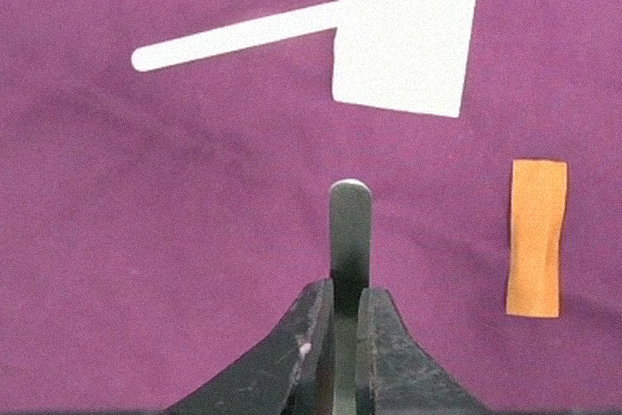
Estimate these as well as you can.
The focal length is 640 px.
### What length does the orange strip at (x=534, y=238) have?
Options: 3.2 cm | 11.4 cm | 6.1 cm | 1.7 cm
6.1 cm

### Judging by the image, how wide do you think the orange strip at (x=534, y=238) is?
1.9 cm.

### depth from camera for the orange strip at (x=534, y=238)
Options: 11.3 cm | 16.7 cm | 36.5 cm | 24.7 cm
24.7 cm

